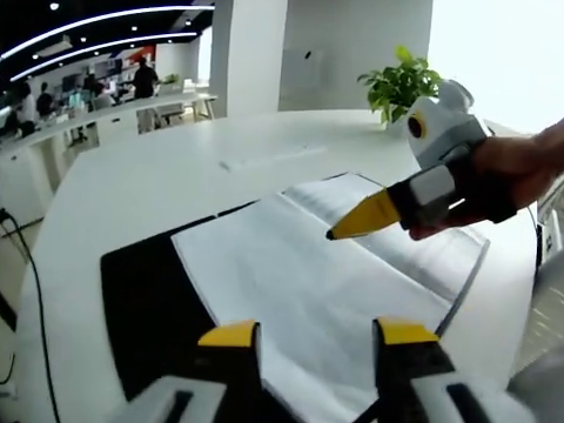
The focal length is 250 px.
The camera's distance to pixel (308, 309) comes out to 0.22 m.
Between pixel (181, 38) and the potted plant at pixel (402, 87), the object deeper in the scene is pixel (181, 38).
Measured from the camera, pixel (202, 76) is 5.76 m away.
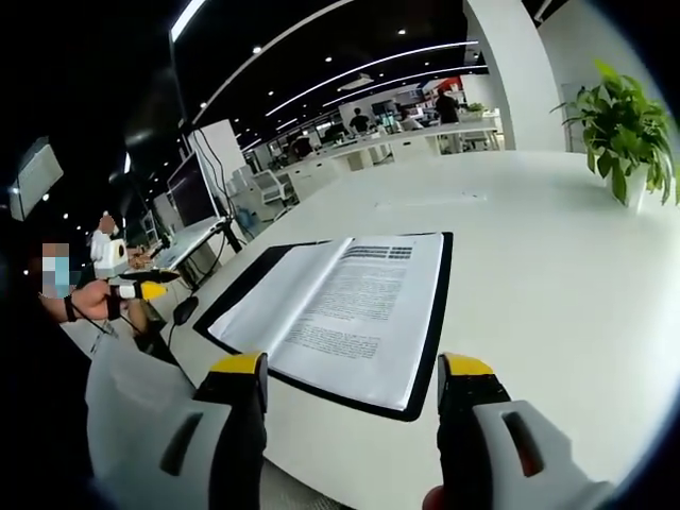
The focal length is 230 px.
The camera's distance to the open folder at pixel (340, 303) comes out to 0.31 m.
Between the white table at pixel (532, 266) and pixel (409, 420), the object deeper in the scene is the white table at pixel (532, 266).
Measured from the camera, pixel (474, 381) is 0.07 m away.
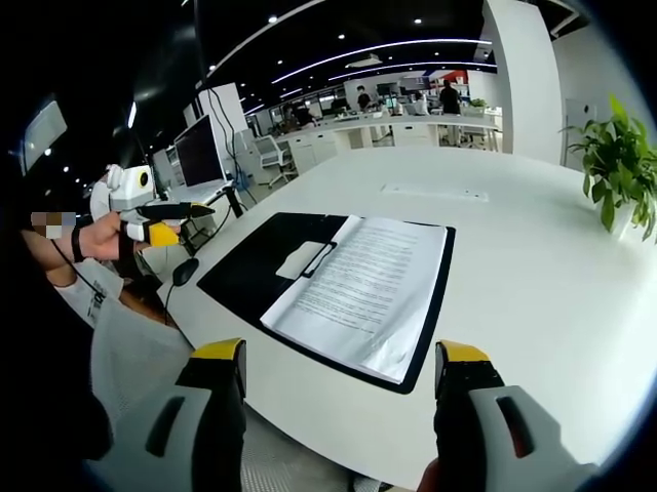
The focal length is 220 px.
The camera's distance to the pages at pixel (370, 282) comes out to 0.31 m.
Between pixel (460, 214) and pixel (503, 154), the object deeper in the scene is pixel (503, 154).
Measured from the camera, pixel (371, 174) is 0.71 m away.
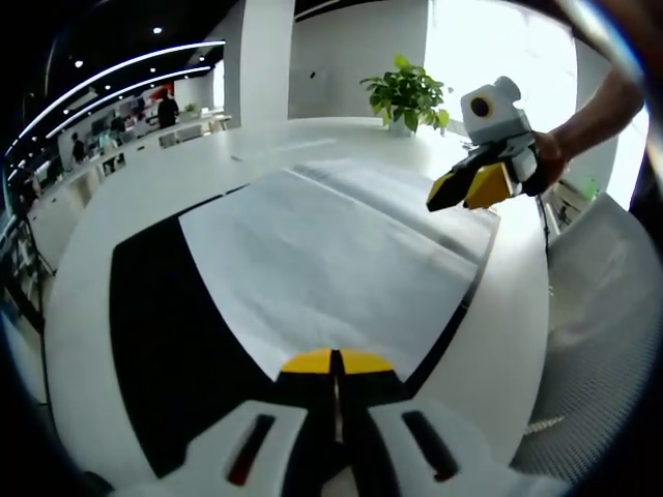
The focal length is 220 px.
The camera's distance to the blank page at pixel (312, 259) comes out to 0.18 m.
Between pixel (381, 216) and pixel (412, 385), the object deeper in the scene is pixel (381, 216).
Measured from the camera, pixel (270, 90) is 2.19 m away.
